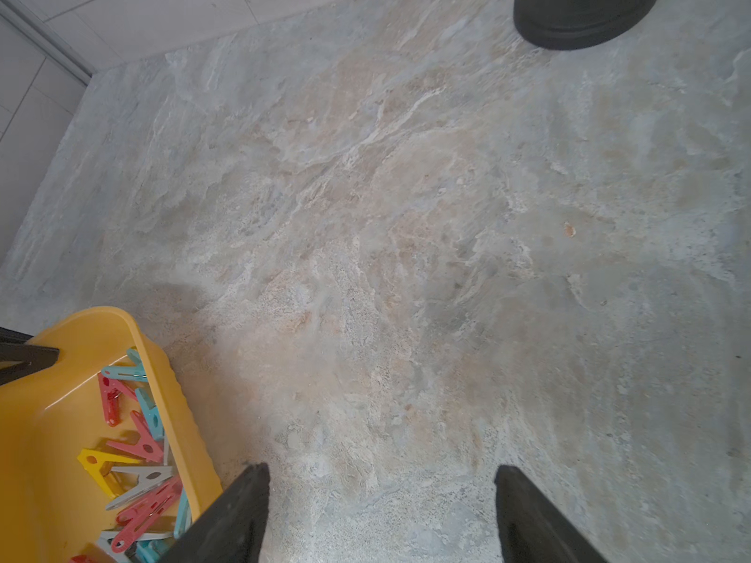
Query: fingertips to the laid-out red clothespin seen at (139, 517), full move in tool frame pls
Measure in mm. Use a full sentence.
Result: Expressed in the hand's own frame, the displacement to the laid-out red clothespin seen at (139, 517) is 194 mm to the left, 170 mm down and 89 mm forward.
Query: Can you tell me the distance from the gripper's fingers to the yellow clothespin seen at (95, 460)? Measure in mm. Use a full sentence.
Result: Measured from the fingertips, the yellow clothespin seen at (95, 460) is 322 mm away.
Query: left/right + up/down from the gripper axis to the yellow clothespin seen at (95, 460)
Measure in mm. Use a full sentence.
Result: To center the yellow clothespin seen at (95, 460) on the tool axis, the gripper moves 253 mm to the left and 155 mm down.
